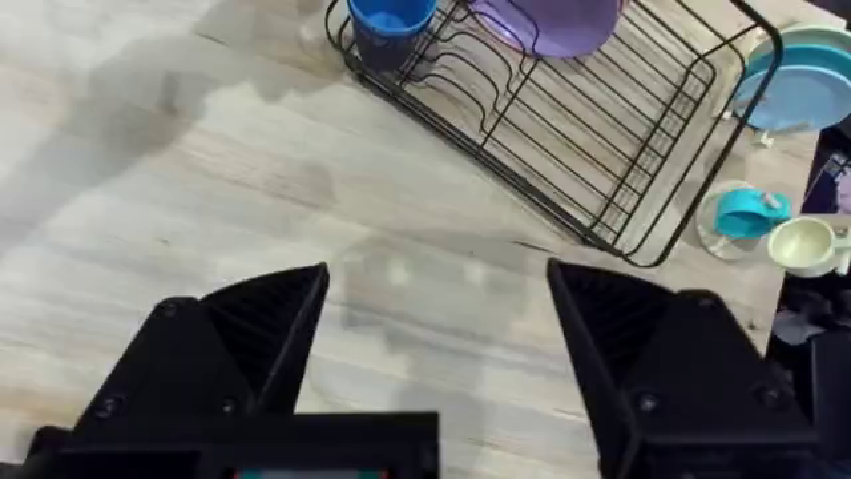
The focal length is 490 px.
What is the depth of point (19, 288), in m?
0.460
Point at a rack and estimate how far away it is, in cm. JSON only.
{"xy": [587, 128], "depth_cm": 56.9}
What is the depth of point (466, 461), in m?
0.537
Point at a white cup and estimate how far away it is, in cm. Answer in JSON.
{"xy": [807, 250], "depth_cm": 48.5}
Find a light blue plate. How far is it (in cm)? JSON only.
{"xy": [805, 104], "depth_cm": 54.2}
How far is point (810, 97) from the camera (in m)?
0.533
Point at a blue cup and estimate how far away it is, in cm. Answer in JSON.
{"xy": [754, 210], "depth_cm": 51.0}
